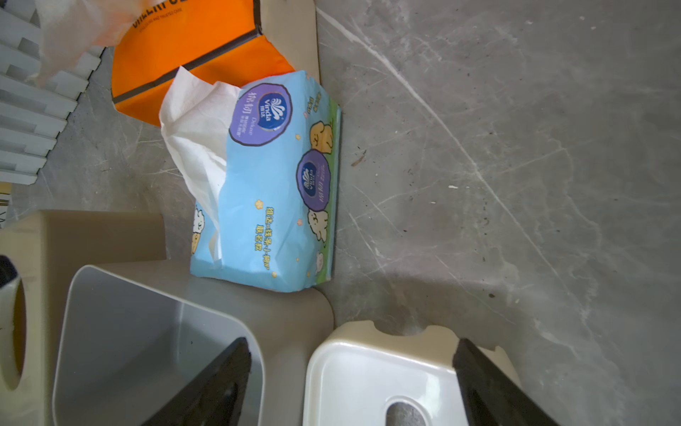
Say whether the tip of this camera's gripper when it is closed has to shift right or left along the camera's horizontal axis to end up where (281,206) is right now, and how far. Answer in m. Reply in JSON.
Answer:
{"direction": "left", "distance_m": 0.043}

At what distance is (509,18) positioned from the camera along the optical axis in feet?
0.565

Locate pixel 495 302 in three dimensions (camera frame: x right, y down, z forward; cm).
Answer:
(9.9, 5.6, 16.1)

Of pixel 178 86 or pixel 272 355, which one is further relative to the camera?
pixel 178 86

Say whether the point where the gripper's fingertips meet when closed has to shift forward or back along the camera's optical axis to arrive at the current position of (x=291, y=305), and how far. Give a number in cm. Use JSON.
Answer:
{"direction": "forward", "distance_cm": 7.4}

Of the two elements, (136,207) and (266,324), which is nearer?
(266,324)

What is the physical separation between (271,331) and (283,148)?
0.346ft

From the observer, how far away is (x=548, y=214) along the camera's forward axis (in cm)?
15.5

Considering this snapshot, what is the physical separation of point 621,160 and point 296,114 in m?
0.202

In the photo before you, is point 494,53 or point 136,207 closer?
point 494,53

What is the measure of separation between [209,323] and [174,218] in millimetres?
122

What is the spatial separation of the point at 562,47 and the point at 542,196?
9.4cm

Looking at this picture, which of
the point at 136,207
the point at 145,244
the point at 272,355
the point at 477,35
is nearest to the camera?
the point at 272,355

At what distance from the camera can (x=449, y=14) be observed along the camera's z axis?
0.187 metres

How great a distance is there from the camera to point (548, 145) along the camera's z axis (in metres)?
0.158

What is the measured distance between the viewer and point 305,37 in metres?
0.204

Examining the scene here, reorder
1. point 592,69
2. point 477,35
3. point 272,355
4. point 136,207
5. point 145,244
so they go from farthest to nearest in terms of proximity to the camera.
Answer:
point 136,207 → point 145,244 → point 477,35 → point 592,69 → point 272,355

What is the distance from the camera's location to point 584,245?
0.483ft

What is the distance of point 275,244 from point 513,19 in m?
0.222

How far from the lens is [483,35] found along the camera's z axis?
0.581ft

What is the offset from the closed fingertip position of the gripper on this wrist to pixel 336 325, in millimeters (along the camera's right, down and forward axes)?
(-10, 36, 104)

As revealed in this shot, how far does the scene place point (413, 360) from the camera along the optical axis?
5.34 inches

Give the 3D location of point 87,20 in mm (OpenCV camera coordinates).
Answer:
(-176, -121, 162)

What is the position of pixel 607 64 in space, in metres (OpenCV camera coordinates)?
(0.164, -0.088, 0.150)

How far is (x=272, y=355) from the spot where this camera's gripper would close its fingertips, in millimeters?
58

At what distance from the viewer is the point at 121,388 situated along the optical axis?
0.220 metres

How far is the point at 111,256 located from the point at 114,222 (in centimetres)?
3.4
